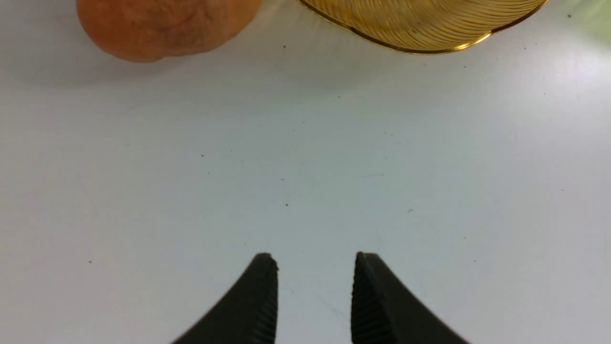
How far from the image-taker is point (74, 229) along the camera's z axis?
0.241m

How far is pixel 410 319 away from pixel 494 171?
10.52 inches

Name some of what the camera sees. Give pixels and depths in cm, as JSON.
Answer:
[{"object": "potato", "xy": [166, 24], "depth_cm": 21.0}]

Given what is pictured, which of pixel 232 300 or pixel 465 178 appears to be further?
pixel 465 178

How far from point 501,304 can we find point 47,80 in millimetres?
330

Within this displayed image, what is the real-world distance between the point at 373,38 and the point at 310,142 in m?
0.075

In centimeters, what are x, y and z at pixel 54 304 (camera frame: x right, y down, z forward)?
(-13.8, 7.0, 23.7)

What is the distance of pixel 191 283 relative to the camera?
0.257 meters

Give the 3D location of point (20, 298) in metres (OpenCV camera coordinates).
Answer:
(-0.154, 0.065, 0.232)

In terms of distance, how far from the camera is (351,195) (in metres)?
0.287

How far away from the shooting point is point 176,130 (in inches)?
10.18

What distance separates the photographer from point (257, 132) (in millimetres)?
272

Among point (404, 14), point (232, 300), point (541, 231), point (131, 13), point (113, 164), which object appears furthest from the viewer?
point (541, 231)

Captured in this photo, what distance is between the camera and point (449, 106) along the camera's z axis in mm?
311

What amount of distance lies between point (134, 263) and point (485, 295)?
0.238 metres

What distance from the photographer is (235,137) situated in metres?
0.268

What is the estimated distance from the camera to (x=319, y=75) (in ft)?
0.935

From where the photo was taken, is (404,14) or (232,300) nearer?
(232,300)
